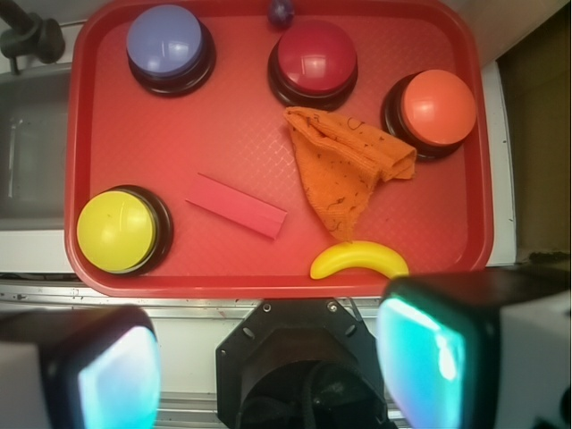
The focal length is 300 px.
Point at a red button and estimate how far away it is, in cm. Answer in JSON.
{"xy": [315, 54], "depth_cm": 24.9}
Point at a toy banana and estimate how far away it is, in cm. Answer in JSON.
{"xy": [359, 259], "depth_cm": 26.4}
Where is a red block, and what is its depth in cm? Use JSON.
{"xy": [236, 206], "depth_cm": 27.1}
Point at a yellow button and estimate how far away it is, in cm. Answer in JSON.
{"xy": [116, 230], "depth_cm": 24.7}
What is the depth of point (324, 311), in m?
0.27
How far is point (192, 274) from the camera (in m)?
0.28
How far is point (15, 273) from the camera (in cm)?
28.1
